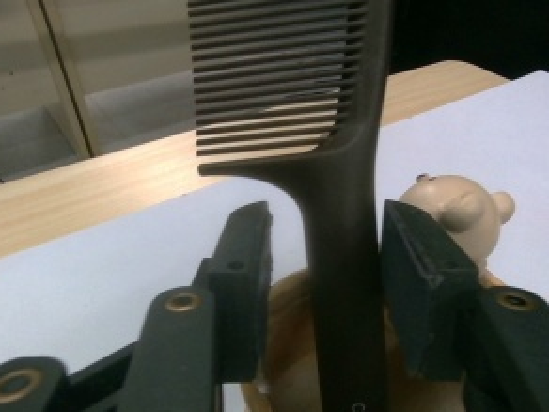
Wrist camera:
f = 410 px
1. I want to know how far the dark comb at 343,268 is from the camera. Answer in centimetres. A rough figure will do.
About 8 cm.
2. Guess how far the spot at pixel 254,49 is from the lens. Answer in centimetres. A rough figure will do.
About 9 cm.
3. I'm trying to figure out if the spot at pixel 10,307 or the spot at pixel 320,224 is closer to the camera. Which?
The spot at pixel 320,224.
